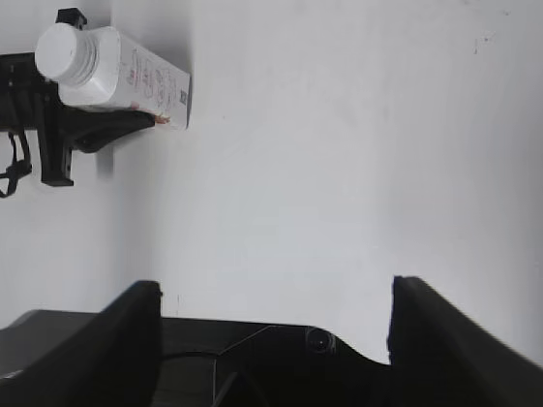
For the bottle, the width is six centimetres.
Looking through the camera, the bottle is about thirty-four centimetres away.
